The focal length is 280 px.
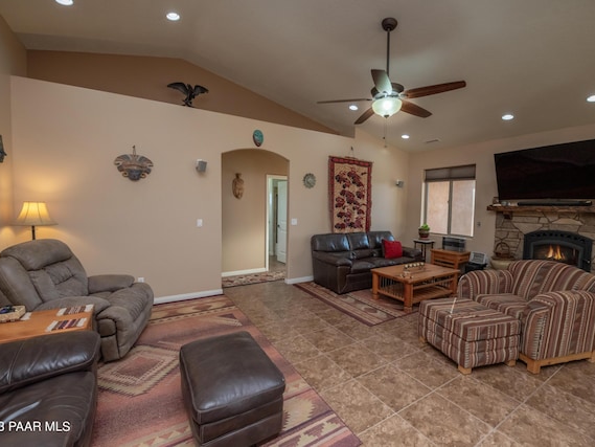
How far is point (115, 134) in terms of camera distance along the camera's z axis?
145 inches

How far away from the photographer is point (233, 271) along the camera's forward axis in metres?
5.88

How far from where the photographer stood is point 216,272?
4506mm

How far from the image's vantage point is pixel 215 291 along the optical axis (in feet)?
14.8

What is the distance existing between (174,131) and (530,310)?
15.1 ft

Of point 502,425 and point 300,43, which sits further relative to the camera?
point 300,43

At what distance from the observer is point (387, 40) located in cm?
310

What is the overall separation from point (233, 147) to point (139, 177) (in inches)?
55.6

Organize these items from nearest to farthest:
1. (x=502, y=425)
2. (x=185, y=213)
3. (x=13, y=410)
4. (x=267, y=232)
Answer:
(x=13, y=410), (x=502, y=425), (x=185, y=213), (x=267, y=232)

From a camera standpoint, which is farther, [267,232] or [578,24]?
[267,232]

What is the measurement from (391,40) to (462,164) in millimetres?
3562

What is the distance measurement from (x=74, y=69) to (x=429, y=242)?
6819mm

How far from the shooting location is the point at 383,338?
3.11 meters

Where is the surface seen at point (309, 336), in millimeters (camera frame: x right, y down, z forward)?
(130, 1256, 3155)

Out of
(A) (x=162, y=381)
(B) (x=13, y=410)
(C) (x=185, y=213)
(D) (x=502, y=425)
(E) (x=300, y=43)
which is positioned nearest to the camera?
(B) (x=13, y=410)

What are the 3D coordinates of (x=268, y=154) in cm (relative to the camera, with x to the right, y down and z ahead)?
(-62, -147, 607)

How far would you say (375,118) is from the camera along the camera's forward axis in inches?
205

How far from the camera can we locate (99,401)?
2.08 metres

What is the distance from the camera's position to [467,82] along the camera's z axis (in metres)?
3.57

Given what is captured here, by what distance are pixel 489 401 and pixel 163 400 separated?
244cm

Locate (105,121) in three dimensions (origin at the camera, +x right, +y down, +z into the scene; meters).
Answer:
(-2.43, -1.28, 3.62)

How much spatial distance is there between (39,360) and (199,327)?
186cm

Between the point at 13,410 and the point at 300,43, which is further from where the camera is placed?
the point at 300,43
